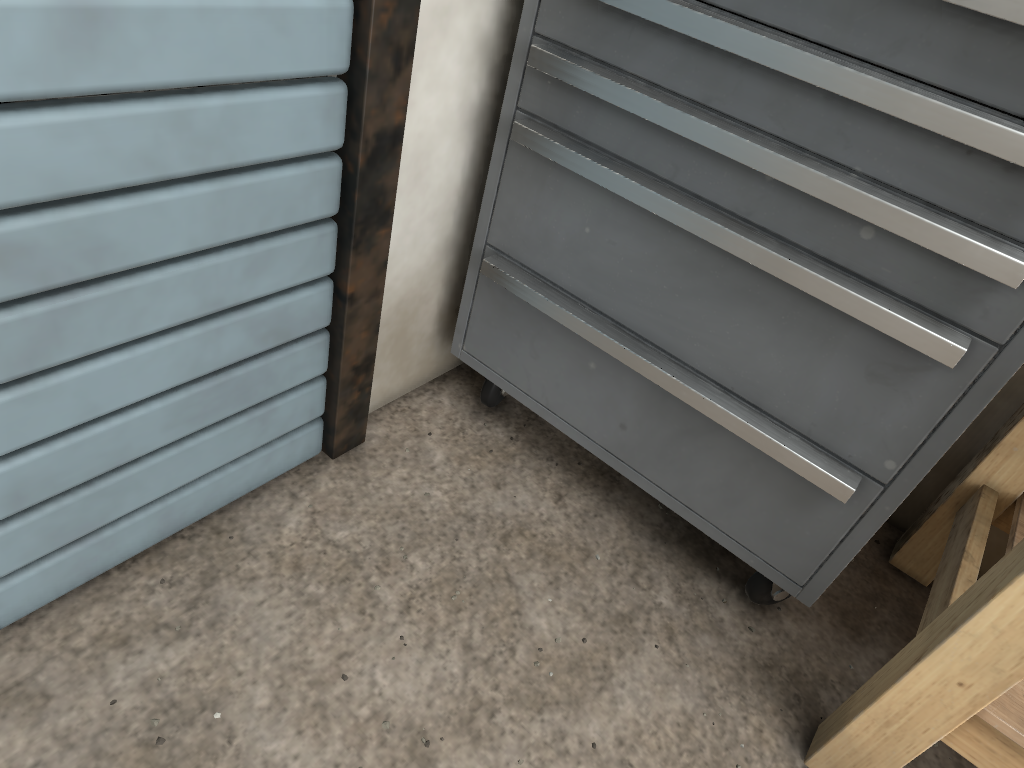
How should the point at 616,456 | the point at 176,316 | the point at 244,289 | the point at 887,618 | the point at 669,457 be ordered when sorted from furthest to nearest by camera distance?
the point at 887,618
the point at 616,456
the point at 669,457
the point at 244,289
the point at 176,316

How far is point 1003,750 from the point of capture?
73.6 cm

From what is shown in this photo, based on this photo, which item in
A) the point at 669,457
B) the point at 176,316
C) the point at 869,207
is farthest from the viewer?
the point at 669,457

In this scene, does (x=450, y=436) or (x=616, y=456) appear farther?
(x=450, y=436)

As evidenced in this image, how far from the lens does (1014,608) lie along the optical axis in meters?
0.650

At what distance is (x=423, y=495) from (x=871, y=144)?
77.2 cm

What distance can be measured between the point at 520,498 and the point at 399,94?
646mm

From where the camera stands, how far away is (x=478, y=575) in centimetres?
100.2

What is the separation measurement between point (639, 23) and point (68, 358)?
702 mm

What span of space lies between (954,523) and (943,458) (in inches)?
6.31

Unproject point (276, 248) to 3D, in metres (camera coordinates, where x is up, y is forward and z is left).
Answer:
(0.158, 0.799, 0.275)

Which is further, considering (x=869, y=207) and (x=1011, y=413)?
(x=1011, y=413)

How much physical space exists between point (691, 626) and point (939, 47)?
0.785 meters

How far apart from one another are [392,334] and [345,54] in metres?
0.488

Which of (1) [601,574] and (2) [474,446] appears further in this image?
(2) [474,446]

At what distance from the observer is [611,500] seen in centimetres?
118.1

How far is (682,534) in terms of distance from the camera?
115.7 centimetres

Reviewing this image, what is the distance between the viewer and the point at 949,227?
64.0cm

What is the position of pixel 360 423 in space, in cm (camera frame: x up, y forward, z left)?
(-6.4, 111.2, 24.6)

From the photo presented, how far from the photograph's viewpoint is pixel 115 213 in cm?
62.7

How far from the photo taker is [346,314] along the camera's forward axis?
3.061 feet

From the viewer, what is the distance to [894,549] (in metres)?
1.232

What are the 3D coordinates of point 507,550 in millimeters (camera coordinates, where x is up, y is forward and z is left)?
(-255, 1049, 7)
